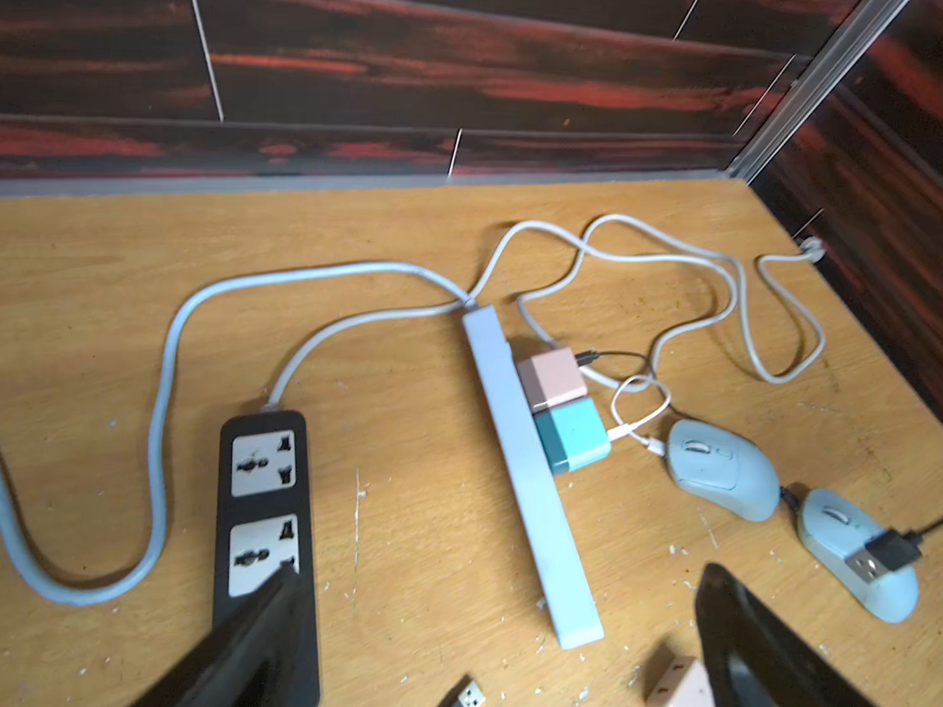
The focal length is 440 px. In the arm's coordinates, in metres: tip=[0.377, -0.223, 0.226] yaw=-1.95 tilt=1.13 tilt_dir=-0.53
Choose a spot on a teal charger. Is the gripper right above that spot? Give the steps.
Teal charger: at (572, 432)
Going straight down, the gripper lands at: (386, 646)
Error right in the picture ~ 0.104 m
Error up in the picture ~ 0.114 m
Picture right, in the arm's axes = (cos(yaw), sin(yaw)) = (cos(-1.95), sin(-1.95)) = (-0.370, -0.929)
Picture up, in the arm's axes = (-sin(yaw), cos(yaw)) = (0.929, -0.370)
Move = error right * picture right + error up * picture up = 0.104 * (-0.370, -0.929) + 0.114 * (0.929, -0.370) = (0.067, -0.139) m
Target = tip + move = (0.377, -0.223) + (0.067, -0.139) = (0.444, -0.362) m
Distance to move = sqrt(0.067**2 + (-0.139)**2) = 0.154 m
Lined up (within 0.02 m)? 0.154 >= 0.02, so no
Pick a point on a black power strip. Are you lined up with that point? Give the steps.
Black power strip: at (262, 477)
Going straight down, the gripper lands at: (386, 646)
Error right in the picture ~ -0.086 m
Error up in the picture ~ 0.075 m
Picture right, in the arm's axes = (cos(yaw), sin(yaw)) = (cos(-1.95), sin(-1.95)) = (-0.370, -0.929)
Picture up, in the arm's axes = (-sin(yaw), cos(yaw)) = (0.929, -0.370)
Move = error right * picture right + error up * picture up = -0.086 * (-0.370, -0.929) + 0.075 * (0.929, -0.370) = (0.101, 0.052) m
Target = tip + move = (0.377, -0.223) + (0.101, 0.052) = (0.478, -0.171) m
Distance to move = sqrt(0.101**2 + 0.052**2) = 0.114 m
Lined up (within 0.02 m)? 0.114 >= 0.02, so no
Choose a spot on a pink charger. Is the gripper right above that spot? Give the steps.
Pink charger: at (554, 383)
Going straight down, the gripper lands at: (386, 646)
Error right in the picture ~ 0.094 m
Error up in the picture ~ 0.148 m
Picture right, in the arm's axes = (cos(yaw), sin(yaw)) = (cos(-1.95), sin(-1.95)) = (-0.370, -0.929)
Picture up, in the arm's axes = (-sin(yaw), cos(yaw)) = (0.929, -0.370)
Move = error right * picture right + error up * picture up = 0.094 * (-0.370, -0.929) + 0.148 * (0.929, -0.370) = (0.103, -0.142) m
Target = tip + move = (0.377, -0.223) + (0.103, -0.142) = (0.480, -0.365) m
Distance to move = sqrt(0.103**2 + (-0.142)**2) = 0.175 m
Lined up (within 0.02 m)? 0.175 >= 0.02, so no
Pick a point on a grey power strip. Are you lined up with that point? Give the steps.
Grey power strip: at (534, 482)
Going straight down, the gripper lands at: (386, 646)
Error right in the picture ~ 0.079 m
Error up in the picture ~ 0.083 m
Picture right, in the arm's axes = (cos(yaw), sin(yaw)) = (cos(-1.95), sin(-1.95)) = (-0.370, -0.929)
Picture up, in the arm's axes = (-sin(yaw), cos(yaw)) = (0.929, -0.370)
Move = error right * picture right + error up * picture up = 0.079 * (-0.370, -0.929) + 0.083 * (0.929, -0.370) = (0.048, -0.104) m
Target = tip + move = (0.377, -0.223) + (0.048, -0.104) = (0.425, -0.327) m
Distance to move = sqrt(0.048**2 + (-0.104)**2) = 0.115 m
Lined up (within 0.02 m)? 0.115 >= 0.02, so no
